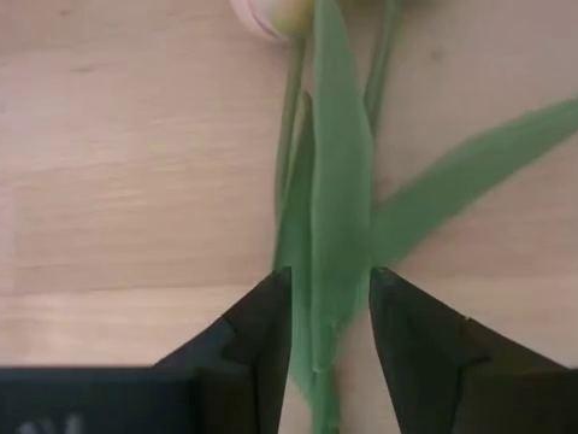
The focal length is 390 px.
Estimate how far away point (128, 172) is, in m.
0.141
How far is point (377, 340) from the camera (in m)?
0.097
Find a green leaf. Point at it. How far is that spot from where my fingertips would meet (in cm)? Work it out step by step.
Where the fingertips would meet: pixel (337, 282), depth ≈ 10.9 cm
Green leaf: pixel (489, 157), depth ≈ 11.7 cm
Ahead = object depth - fingertip depth = 11.7 - 10.9 = 0.8 cm
Right of the fingertips ≈ 4.6 cm
Down from the fingertips ≈ -3.6 cm
Distance = √(ahead² + right² + down²) = √(0.8² + 4.6² + (-3.6)²) = 5.9 cm
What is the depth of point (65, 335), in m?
0.144
